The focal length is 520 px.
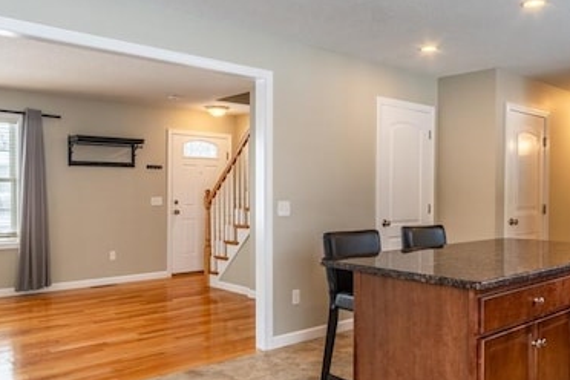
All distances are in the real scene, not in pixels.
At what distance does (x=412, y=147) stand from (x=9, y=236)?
16.1 ft

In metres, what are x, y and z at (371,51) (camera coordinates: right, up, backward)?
(0.77, 1.21, -4.55)

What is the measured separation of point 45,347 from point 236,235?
2.79 m

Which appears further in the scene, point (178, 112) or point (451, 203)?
point (178, 112)

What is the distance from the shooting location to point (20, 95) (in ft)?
21.8

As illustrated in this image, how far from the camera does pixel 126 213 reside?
293 inches

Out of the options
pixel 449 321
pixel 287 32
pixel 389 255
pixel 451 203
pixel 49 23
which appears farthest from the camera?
pixel 451 203

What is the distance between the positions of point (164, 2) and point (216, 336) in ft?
8.93

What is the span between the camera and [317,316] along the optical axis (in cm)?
453

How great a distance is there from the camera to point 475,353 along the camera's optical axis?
1874mm

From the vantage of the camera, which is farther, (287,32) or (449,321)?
(287,32)

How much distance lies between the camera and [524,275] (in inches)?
79.3

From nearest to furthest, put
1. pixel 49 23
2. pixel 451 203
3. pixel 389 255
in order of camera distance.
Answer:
pixel 389 255
pixel 49 23
pixel 451 203

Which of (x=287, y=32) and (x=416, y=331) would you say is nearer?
(x=416, y=331)

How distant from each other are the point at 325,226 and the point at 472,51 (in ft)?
6.50

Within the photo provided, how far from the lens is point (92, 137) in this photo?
7.09m

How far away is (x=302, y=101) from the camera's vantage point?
4392 mm

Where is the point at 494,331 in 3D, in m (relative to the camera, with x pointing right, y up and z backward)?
(0.81, -0.55, -1.94)

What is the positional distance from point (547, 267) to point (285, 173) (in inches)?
96.0

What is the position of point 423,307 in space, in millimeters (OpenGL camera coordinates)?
(559, -471, -2050)

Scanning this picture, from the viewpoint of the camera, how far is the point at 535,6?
131 inches

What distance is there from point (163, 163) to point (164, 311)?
280 centimetres

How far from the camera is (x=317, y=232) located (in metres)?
4.50
